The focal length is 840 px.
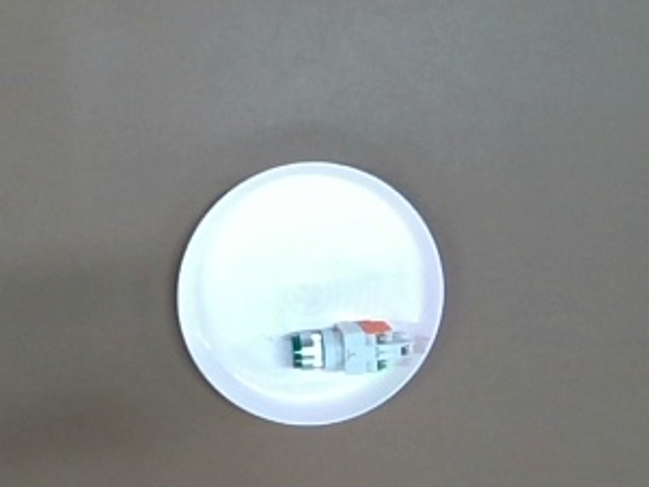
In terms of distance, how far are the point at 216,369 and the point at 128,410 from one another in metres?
0.073

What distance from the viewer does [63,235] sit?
56.8 cm

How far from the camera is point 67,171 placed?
0.564 m

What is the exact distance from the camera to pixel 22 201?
561 mm

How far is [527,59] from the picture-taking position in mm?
607

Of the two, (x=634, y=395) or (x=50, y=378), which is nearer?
(x=50, y=378)

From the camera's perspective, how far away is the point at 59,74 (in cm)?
55.7

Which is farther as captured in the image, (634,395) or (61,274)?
(634,395)

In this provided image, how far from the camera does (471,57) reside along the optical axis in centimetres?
60.1

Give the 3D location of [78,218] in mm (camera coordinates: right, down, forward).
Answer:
(-171, -18, 569)

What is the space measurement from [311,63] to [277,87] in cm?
2.8

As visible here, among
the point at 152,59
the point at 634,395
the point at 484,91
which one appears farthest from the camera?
the point at 634,395

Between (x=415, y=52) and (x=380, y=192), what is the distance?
0.097m

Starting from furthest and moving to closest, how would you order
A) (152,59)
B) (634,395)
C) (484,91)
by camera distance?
(634,395) > (484,91) > (152,59)

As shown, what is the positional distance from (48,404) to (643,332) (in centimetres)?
43.8

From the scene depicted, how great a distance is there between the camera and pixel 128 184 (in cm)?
57.2

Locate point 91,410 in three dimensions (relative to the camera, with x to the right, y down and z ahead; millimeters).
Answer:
(-169, 121, 583)

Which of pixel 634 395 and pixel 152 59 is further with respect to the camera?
pixel 634 395

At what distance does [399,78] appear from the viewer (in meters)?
0.594

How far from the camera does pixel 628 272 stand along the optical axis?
635 millimetres

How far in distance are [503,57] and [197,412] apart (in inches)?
12.91

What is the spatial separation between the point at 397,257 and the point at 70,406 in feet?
0.847

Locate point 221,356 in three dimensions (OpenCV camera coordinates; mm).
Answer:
(-74, 81, 587)
